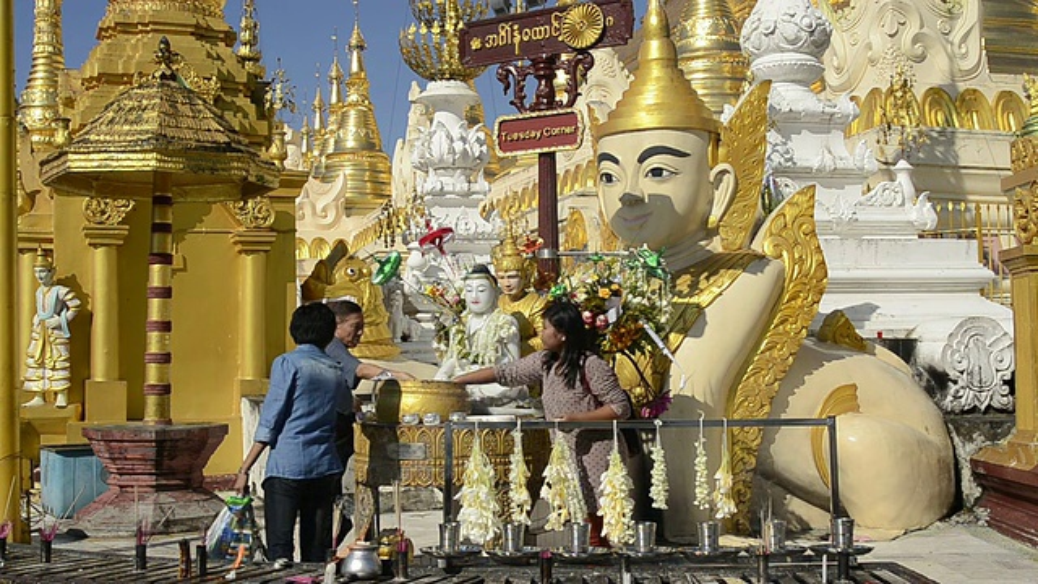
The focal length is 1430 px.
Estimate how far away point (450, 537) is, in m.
5.441
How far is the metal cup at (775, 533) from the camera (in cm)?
541.0
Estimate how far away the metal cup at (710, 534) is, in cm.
546.9
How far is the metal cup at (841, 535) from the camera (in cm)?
535.5
